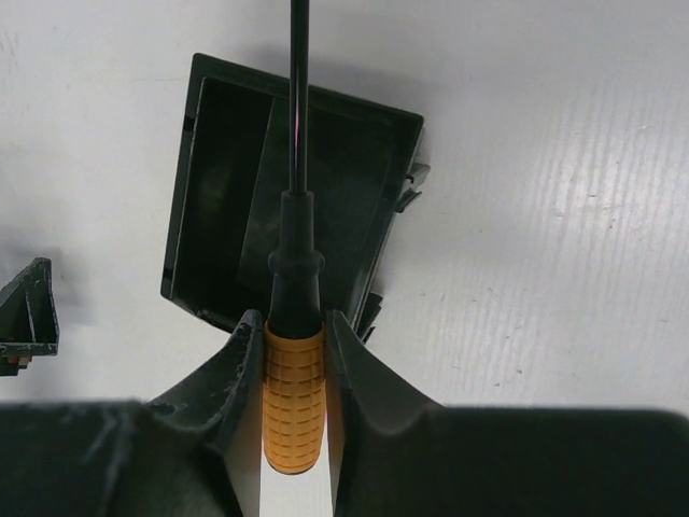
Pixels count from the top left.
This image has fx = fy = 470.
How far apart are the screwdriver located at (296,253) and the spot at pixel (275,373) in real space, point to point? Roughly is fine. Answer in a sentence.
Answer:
They're about 36mm apart.
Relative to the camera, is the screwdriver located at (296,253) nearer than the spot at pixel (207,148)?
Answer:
Yes.
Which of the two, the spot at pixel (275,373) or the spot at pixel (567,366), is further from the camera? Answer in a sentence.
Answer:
The spot at pixel (567,366) is more distant.
